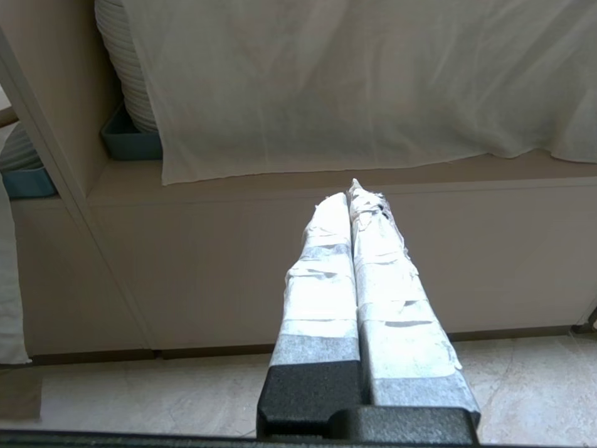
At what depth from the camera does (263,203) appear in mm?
540

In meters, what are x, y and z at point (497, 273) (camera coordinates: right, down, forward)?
(0.324, 0.081, 0.636)

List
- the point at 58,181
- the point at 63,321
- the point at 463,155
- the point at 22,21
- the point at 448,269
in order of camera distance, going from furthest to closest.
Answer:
the point at 63,321 → the point at 448,269 → the point at 463,155 → the point at 58,181 → the point at 22,21

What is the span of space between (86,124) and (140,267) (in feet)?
0.704

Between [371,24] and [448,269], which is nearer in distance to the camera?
[371,24]

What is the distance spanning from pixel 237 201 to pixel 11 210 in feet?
0.966

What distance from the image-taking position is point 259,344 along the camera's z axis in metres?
0.747

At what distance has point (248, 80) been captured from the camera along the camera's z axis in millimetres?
520

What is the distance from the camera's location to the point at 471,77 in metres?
0.519

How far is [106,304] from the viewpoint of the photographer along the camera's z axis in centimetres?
66.7

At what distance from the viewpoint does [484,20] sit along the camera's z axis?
482mm

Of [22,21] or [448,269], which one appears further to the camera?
[448,269]

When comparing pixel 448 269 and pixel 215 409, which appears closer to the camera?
pixel 448 269

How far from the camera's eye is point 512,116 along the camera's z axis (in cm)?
54.3

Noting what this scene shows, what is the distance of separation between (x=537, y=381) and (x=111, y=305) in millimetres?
762

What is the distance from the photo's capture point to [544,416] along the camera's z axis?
669mm

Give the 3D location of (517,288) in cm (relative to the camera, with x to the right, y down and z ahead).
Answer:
(37.3, 11.0, 66.2)

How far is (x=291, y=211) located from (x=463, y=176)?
240mm

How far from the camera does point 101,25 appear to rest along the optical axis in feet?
1.682

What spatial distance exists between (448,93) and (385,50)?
0.104 meters

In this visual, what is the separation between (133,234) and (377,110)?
1.240ft

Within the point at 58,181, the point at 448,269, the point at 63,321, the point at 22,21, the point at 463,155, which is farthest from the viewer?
the point at 63,321

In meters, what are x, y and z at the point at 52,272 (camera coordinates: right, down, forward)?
(-0.372, 0.074, 0.616)
